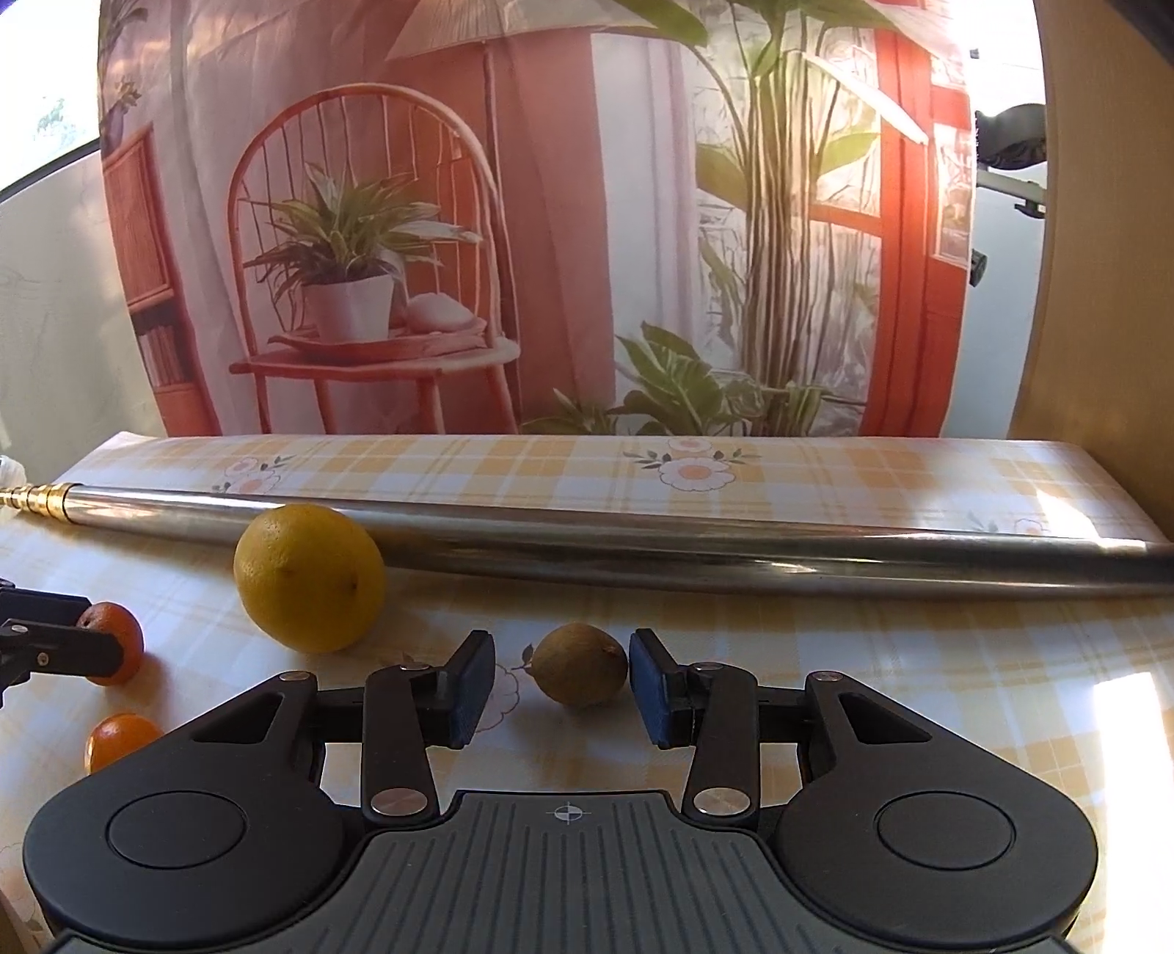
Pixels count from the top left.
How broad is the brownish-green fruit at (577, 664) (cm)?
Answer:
Looks like 2.7 cm.
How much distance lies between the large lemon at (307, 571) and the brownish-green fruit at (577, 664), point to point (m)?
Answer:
Roughly 0.091 m in a straight line.
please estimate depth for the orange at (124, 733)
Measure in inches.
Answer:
Estimated at 4.8 in.
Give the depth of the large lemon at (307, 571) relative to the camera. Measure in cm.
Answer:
Roughly 16.5 cm from the viewpoint.
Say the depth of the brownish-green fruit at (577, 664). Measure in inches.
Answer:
6.1 in or so.
